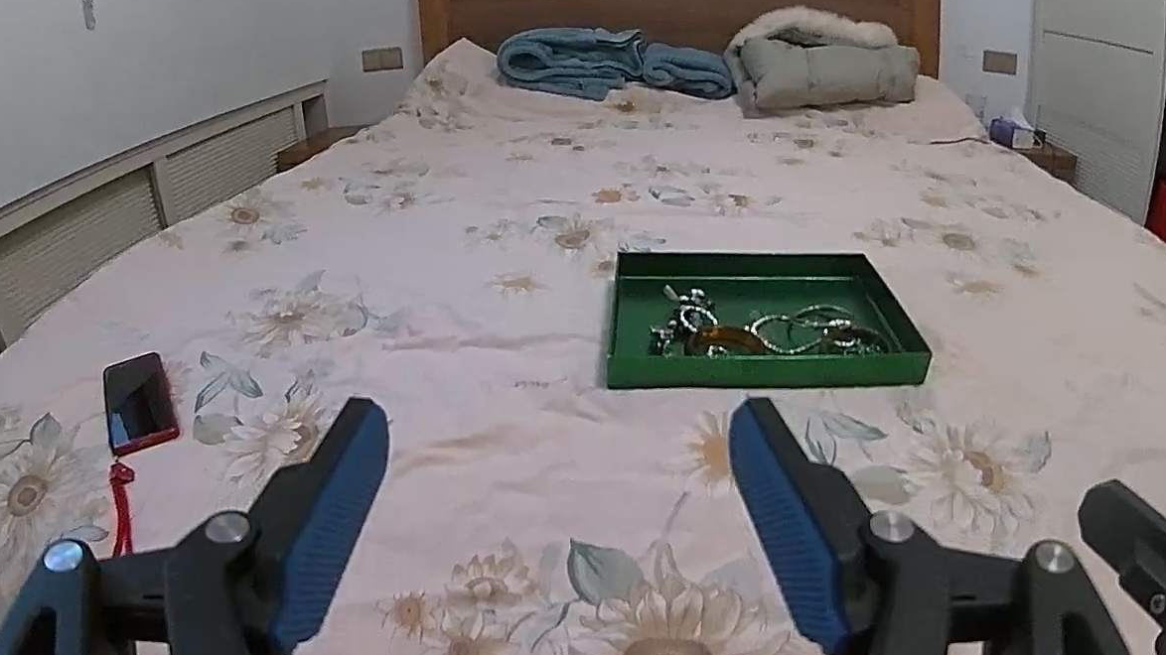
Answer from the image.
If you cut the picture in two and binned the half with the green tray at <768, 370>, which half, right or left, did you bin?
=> right
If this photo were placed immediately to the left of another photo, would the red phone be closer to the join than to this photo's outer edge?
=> no
